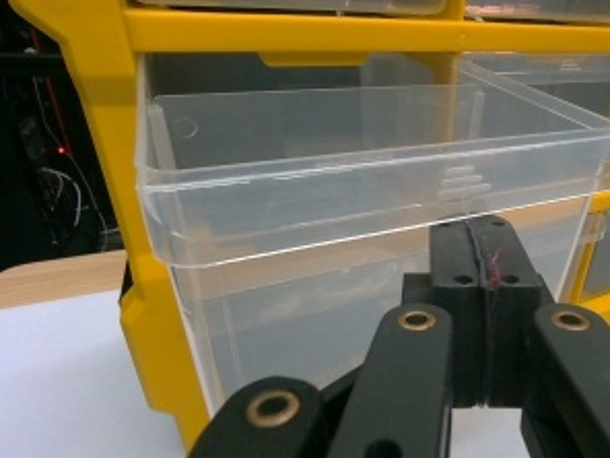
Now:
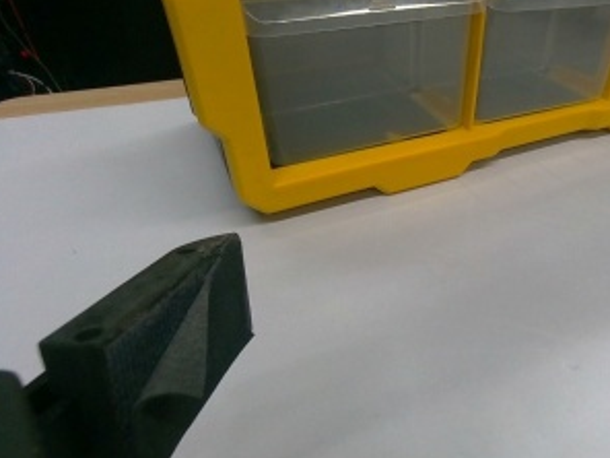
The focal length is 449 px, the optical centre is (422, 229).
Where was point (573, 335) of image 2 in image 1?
out of view
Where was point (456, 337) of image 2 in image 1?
out of view
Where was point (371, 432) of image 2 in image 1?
out of view
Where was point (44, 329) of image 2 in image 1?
out of view
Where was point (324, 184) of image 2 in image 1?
hidden
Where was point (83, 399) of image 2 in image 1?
on the gripper
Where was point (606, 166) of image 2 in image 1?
hidden
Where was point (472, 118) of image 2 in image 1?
hidden
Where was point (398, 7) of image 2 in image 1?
[353, 284]
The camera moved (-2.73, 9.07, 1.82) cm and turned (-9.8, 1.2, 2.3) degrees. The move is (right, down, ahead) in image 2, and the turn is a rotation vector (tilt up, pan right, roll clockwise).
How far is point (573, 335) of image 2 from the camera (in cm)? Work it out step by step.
Same point in image 1: out of view, so can't triangulate
Estimated depth ≈ 18.3 cm
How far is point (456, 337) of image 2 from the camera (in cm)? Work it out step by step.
Same point in image 1: out of view, so can't triangulate
Estimated depth ≈ 18.0 cm
